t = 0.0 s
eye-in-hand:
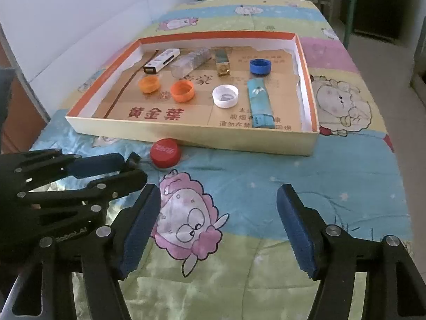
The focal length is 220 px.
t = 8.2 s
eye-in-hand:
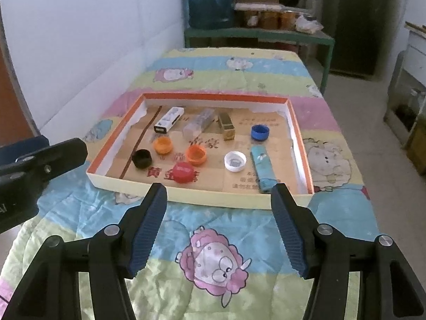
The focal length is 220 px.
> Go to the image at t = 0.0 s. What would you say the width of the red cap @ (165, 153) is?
3.1 centimetres
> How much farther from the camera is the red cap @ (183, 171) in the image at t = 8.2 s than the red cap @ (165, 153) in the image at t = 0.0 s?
8.4 centimetres
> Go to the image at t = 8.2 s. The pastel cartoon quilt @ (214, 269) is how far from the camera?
19.2 centimetres
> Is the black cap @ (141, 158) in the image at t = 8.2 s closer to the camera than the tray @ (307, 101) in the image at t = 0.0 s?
no
